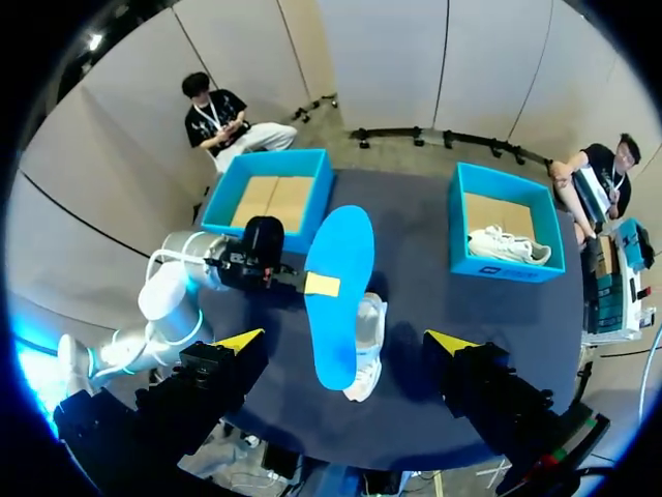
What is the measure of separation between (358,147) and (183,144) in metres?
1.534

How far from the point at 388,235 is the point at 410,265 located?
0.368 feet

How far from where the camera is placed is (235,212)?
0.756 m

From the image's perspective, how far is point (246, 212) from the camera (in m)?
0.748

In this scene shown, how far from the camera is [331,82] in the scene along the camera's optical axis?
181.6cm

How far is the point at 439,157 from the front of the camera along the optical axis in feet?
5.473

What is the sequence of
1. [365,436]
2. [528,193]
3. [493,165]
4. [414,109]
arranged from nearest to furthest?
[365,436], [528,193], [414,109], [493,165]

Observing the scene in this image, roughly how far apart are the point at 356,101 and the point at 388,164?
23.48 inches

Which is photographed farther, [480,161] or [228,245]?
[480,161]

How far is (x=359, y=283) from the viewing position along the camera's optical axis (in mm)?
262

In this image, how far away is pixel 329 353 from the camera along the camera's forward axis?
0.273 metres

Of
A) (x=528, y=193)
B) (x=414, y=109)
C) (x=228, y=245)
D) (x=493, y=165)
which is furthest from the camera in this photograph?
(x=493, y=165)

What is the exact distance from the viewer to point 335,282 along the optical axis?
26.5cm

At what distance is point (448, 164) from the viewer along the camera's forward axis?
5.372ft

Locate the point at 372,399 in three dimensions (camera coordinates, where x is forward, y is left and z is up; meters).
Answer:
(0.498, -0.075, -0.393)

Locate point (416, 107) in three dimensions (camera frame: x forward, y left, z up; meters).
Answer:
(1.427, -0.584, 1.213)

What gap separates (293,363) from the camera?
558mm

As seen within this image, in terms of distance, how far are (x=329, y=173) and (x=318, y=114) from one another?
190.8 centimetres

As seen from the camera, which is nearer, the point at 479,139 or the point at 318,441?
the point at 318,441

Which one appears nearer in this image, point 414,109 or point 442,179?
point 442,179

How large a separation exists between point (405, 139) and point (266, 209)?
63.72 inches

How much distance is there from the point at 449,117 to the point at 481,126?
13.61 inches

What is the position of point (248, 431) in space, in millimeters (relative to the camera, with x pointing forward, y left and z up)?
(489, 319, -582)
